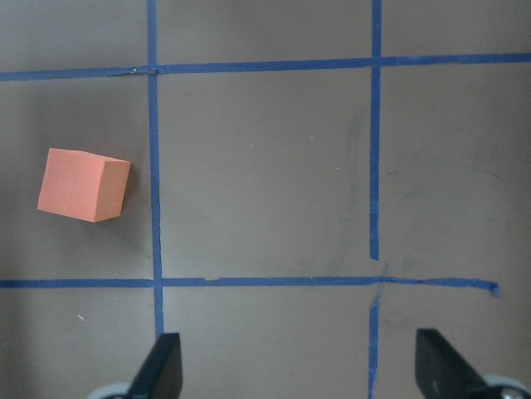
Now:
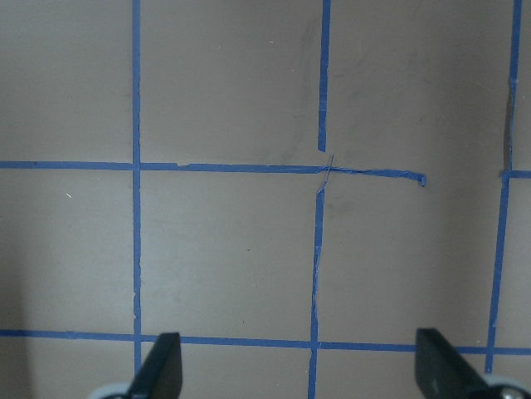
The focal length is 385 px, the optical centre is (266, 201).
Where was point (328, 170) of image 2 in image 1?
[382, 282]
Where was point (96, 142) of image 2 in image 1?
[110, 256]
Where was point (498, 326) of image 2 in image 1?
out of view
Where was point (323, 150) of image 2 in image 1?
[375, 258]
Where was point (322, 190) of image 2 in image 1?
[376, 304]
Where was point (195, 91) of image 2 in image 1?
[223, 195]
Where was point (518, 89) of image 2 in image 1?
out of view
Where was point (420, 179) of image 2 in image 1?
[492, 289]
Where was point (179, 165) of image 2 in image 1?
[207, 279]
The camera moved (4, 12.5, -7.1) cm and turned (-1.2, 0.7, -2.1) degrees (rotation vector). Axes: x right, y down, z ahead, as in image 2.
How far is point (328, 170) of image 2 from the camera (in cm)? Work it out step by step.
Same point in image 1: (382, 282)
Lens distortion: small
With the camera's turn undone = (382, 282) rotated by (1.2, -0.7, 2.1) degrees = (374, 277)
Disparity in y = 277 - 170 = 107 px
Pixels from centre = 277 - 201 = 76 px
Depth = (focal length × move down - pixels from centre × move ahead) / disparity = (385 × 12.5 - 76 × (-7.1)) / 107 = (4812.5 - (-539.6)) / 107 = 5352.1 / 107 = 50.0 cm
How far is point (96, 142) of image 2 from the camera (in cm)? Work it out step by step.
Same point in image 1: (110, 256)
Lens distortion: small
With the camera's turn undone = (110, 256) rotated by (1.2, -0.7, 2.1) degrees = (103, 242)
Disparity in y = 242 - 142 = 100 px
Pixels from centre = 242 - 201 = 41 px
Depth = (focal length × move down - pixels from centre × move ahead) / disparity = (385 × 12.5 - 41 × (-7.1)) / 100 = (4812.5 - (-291.1)) / 100 = 5103.6 / 100 = 51.0 cm
